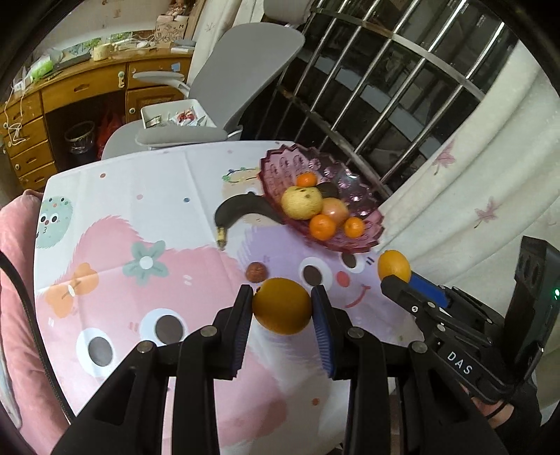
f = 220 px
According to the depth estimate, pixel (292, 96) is 690 millimeters from the camera.
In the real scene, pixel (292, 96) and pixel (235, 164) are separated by 468 millimeters, point to point.
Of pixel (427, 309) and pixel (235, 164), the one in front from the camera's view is pixel (427, 309).
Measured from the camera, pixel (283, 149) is 427 millimeters away.
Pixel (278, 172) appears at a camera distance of 427 millimeters.
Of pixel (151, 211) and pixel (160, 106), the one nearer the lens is pixel (151, 211).
